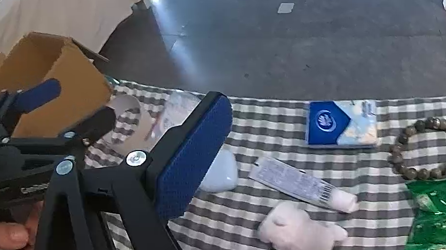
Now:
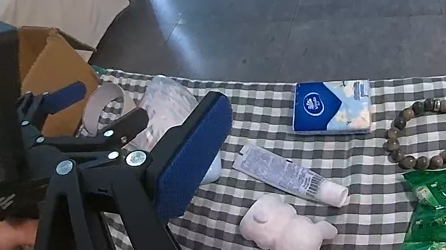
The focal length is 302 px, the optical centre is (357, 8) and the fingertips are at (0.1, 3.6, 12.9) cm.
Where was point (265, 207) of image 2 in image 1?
[283, 212]
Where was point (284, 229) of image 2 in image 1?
[299, 233]
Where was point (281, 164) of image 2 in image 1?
[295, 175]
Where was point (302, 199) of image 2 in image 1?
[314, 206]
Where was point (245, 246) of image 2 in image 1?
[260, 248]
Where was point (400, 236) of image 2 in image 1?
[403, 239]
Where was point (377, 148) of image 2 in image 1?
[383, 161]
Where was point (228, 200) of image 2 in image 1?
[244, 206]
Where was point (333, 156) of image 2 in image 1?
[343, 167]
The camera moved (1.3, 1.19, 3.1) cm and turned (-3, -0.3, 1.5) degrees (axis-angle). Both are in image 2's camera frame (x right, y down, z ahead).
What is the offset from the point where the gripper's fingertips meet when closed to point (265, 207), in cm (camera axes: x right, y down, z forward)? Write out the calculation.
Same point in image 1: (283, 212)
Lens distortion: too large to triangulate
Depth by eye ~ 18.4 cm
Right of the camera ~ -6.9 cm
Down from the camera ~ 15.0 cm
Offset = (right, down, depth) - fingertips = (-6.9, 15.0, 18.4) - (0.1, 3.6, 12.9) = (-7.0, 11.4, 5.5) cm
Between the fingers? no
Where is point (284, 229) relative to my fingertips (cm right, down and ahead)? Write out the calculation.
Same point in image 1: (299, 233)
Lens distortion: too large to triangulate
Depth by eye ~ 17.6 cm
Right of the camera ~ -5.5 cm
Down from the camera ~ 16.6 cm
Offset = (right, down, depth) - fingertips = (-5.5, 16.6, 17.6) - (0.1, 3.6, 12.9) = (-5.6, 13.0, 4.7) cm
Between the fingers? no
